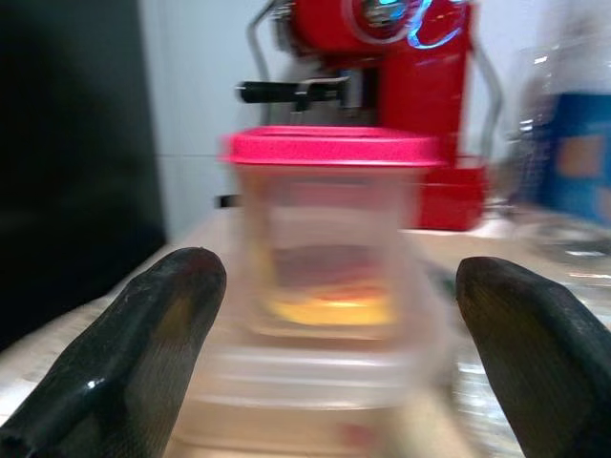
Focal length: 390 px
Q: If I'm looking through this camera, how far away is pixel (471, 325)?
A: About 9.6 centimetres.
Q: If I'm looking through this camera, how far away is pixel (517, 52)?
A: About 49.5 centimetres.
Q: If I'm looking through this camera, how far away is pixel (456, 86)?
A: About 39.9 centimetres.
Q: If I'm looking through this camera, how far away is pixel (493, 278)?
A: About 8.5 centimetres.
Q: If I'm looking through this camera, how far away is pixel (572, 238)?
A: About 37.3 centimetres.
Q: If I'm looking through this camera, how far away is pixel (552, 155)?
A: About 47.1 centimetres.
